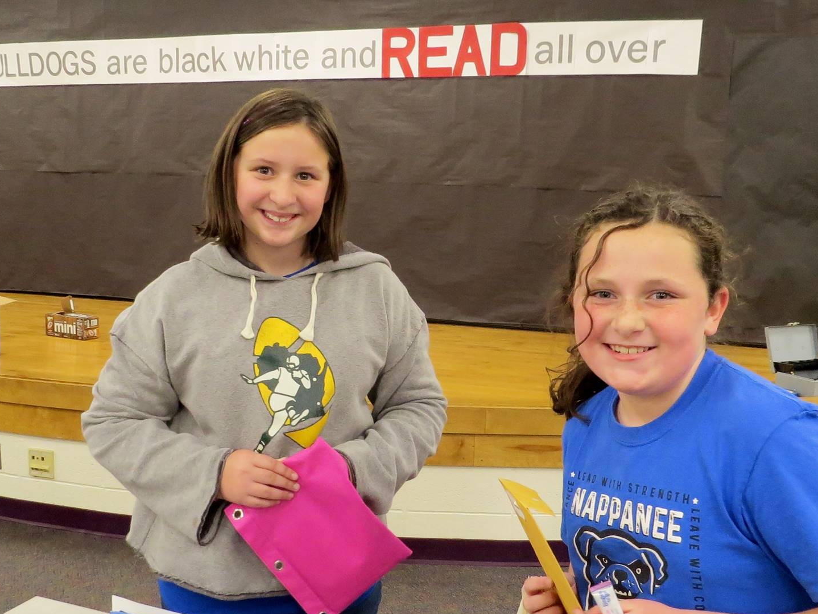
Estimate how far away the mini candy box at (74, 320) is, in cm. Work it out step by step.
Edges: (45, 319), (98, 319)
True size: about 23.4 cm
Size in pixels = 98 - 45 = 53 px
Focal length: about 880 px
Depth = focal length * true size / size in pixels = 880 * 23.4 / 53 = 388.5 cm
